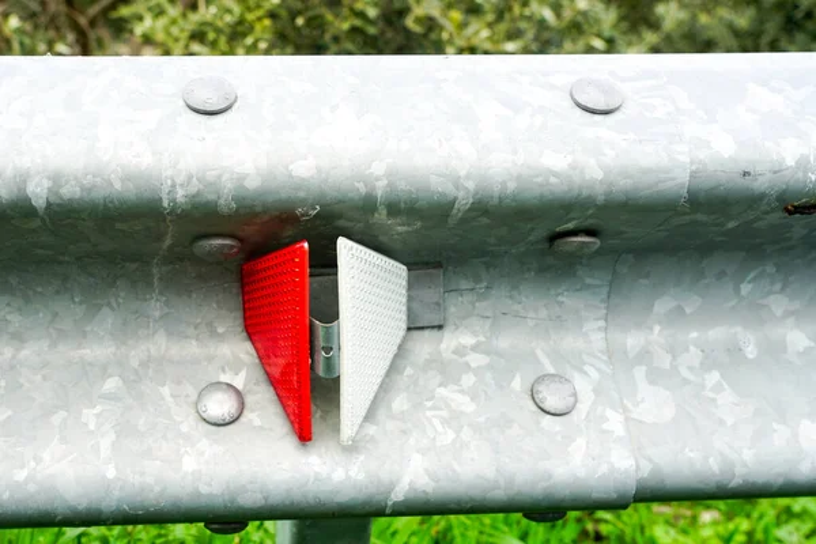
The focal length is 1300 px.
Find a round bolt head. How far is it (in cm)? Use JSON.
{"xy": [596, 95], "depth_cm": 87.4}
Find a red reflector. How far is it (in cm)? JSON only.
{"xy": [282, 327], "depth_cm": 85.5}
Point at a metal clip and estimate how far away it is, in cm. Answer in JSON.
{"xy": [325, 348], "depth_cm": 85.7}
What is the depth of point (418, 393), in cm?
90.6
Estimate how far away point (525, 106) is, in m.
0.866
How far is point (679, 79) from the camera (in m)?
0.896
